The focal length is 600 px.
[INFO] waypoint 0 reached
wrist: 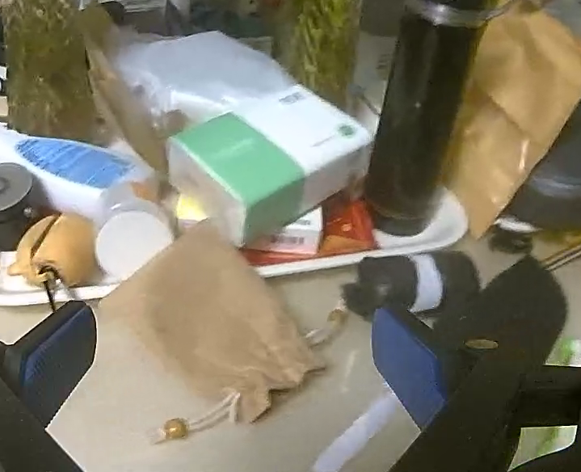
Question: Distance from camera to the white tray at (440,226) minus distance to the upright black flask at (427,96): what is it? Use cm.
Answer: 7.9 centimeters

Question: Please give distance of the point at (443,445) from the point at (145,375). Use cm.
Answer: 31.6 centimeters

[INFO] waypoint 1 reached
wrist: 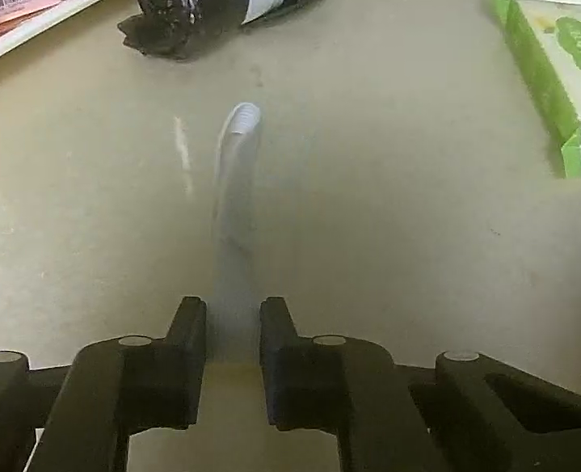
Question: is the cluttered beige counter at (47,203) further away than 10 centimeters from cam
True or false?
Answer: True

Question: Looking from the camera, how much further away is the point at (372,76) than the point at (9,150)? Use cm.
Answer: 3.8 centimeters

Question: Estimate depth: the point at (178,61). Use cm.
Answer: 23.5 centimeters

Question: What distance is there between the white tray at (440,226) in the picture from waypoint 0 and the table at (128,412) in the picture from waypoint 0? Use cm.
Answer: 30.9 centimeters

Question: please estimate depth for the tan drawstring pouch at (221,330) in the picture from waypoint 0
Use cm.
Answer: 37.2 centimeters

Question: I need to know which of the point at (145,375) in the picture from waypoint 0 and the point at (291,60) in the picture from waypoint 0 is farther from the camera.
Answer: The point at (291,60) in the picture from waypoint 0

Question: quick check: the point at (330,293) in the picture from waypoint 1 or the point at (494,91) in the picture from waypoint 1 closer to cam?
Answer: The point at (330,293) in the picture from waypoint 1

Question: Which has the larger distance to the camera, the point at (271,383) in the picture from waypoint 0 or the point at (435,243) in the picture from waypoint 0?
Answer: The point at (435,243) in the picture from waypoint 0

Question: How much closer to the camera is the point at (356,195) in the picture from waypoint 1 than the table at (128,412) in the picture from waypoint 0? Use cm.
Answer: 13.2 centimeters

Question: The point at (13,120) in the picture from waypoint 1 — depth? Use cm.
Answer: 21.2 centimeters

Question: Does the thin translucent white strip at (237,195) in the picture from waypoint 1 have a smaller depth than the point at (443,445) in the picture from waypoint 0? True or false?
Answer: False

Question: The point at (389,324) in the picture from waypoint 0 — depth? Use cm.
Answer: 13.7 centimeters

